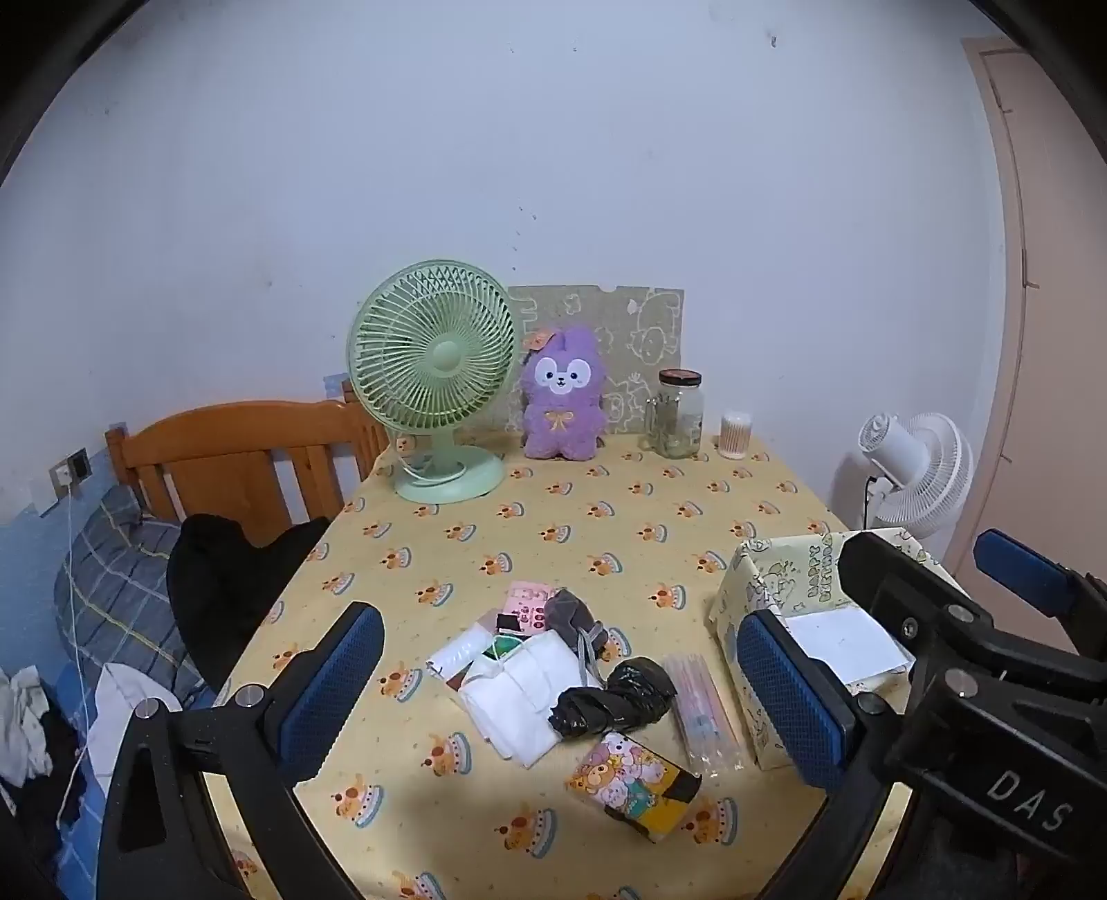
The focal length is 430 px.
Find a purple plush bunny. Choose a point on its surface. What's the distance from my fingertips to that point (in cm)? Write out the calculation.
Where the fingertips would meet: at (557, 595), depth ≈ 13.1 cm
Purple plush bunny: at (562, 376), depth ≈ 67.9 cm
Forward = object depth − fingertip depth = 67.9 − 13.1 = 54.8 cm
Right of the fingertips ≈ 0.7 cm
Down from the fingertips ≈ -21.1 cm
Total distance = √(forward² + right² + down²) = √(54.8² + 0.7² + (-21.1)²) = 58.7 cm
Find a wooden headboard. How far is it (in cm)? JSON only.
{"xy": [216, 451], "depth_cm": 75.2}
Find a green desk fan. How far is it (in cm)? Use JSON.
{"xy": [432, 348], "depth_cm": 45.1}
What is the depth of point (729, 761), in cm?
23.9
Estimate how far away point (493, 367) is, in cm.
52.7
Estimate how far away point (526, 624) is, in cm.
35.1
